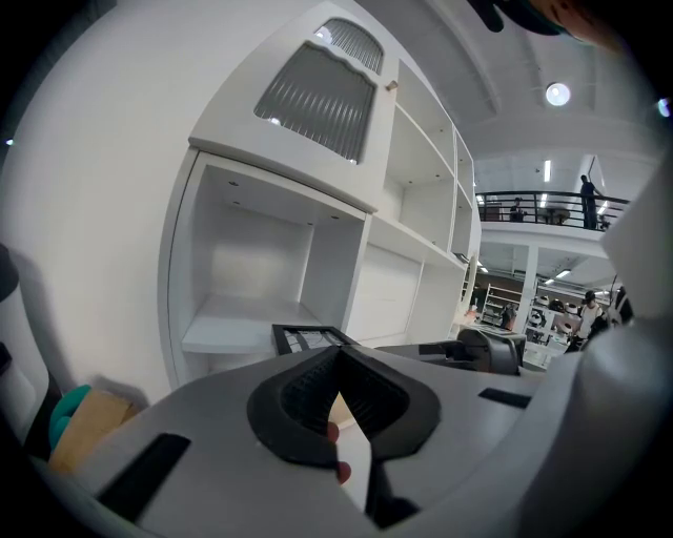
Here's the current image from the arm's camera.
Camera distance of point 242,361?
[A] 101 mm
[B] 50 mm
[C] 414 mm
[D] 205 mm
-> C
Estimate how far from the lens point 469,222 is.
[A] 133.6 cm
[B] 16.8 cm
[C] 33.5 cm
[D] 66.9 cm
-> D
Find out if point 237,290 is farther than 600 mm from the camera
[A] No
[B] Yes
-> A
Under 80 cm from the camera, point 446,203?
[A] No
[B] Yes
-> B
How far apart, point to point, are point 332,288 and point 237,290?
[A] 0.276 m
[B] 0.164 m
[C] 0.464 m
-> A
